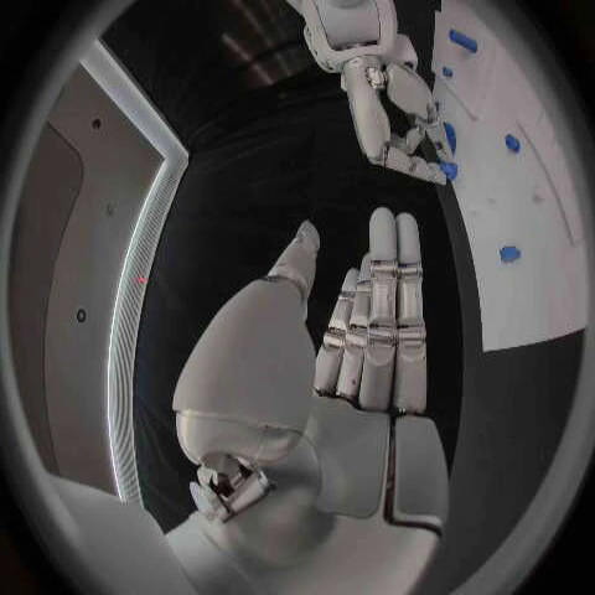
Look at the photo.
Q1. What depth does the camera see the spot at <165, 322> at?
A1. 73.0 cm.

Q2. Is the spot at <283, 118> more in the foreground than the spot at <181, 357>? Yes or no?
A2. No.

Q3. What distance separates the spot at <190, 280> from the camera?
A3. 77.0 cm.

